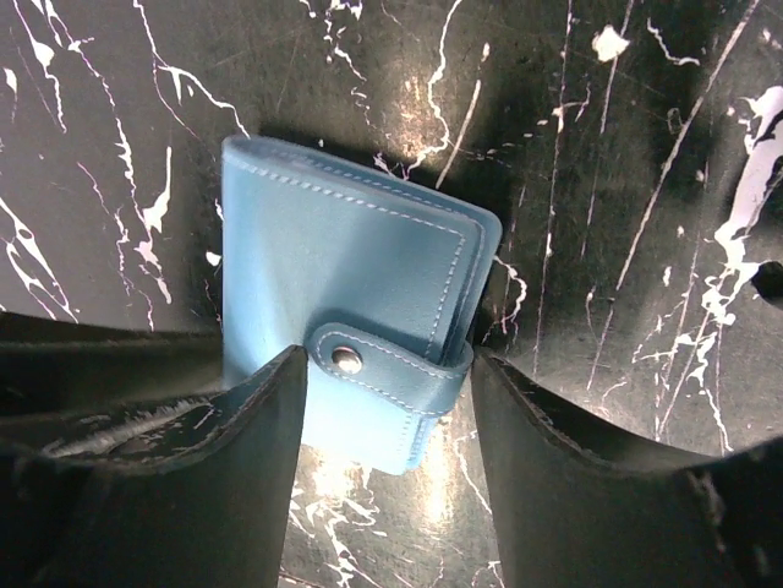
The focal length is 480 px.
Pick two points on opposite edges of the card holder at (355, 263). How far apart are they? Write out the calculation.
Actual size: about 8.0 cm
Edge pixels: (222, 266), (471, 353)
Size in the image = sqrt((471 - 222)^2 + (353 - 266)^2) = 264 px
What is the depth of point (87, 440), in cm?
12.5
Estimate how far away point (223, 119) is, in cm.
14.2
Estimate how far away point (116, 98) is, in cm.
15.2
